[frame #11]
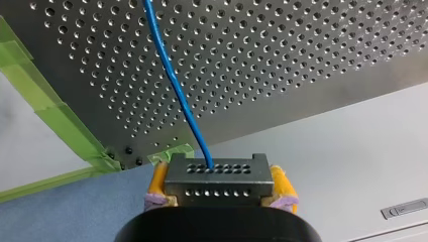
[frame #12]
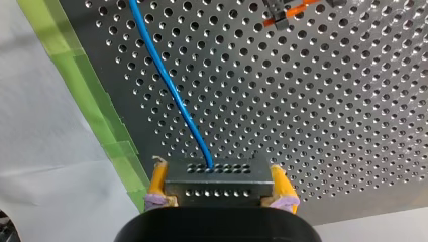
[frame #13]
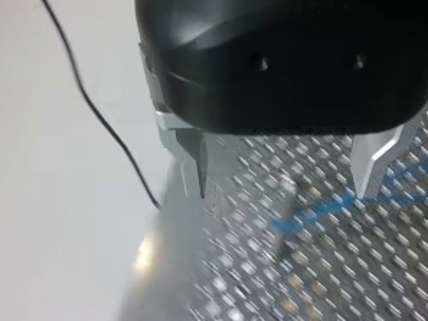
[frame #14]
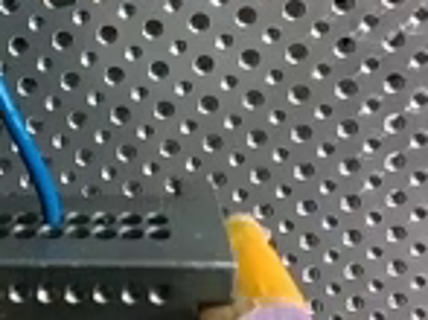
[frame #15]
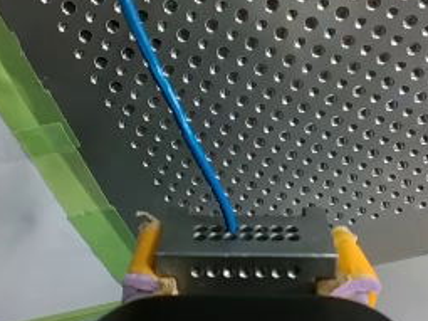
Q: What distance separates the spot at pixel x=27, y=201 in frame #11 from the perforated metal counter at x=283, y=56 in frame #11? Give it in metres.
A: roughly 0.56 metres
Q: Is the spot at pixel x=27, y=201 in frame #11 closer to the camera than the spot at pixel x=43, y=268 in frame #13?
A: no
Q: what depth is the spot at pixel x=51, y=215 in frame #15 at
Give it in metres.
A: roughly 0.44 metres
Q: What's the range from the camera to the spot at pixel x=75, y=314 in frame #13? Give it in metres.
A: roughly 0.36 metres
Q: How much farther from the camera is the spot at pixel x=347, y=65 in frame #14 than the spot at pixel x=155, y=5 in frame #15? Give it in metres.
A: 0.08 metres
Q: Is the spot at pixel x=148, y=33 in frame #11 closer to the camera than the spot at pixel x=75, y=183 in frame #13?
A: yes
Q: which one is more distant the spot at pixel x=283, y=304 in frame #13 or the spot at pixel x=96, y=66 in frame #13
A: the spot at pixel x=96, y=66 in frame #13
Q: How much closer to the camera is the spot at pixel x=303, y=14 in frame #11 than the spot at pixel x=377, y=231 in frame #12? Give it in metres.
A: 0.17 metres
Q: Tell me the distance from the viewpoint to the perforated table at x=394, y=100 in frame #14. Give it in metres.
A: roughly 0.41 metres
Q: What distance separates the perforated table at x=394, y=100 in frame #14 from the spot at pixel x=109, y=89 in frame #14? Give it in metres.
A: roughly 0.13 metres
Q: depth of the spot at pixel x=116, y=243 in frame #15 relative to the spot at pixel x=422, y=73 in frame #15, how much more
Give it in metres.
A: roughly 0.12 metres
